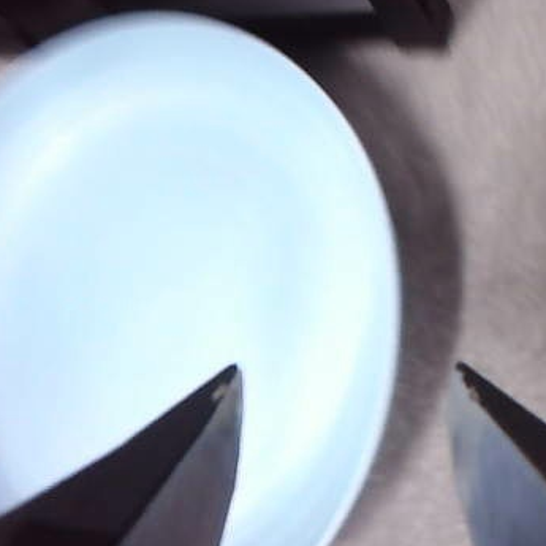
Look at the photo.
In this wrist-cam shot, is the blue plate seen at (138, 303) on the left or the right side of the fingers? left
Along the tool's pointing axis, how far past the tip is the blue plate? 11.8cm
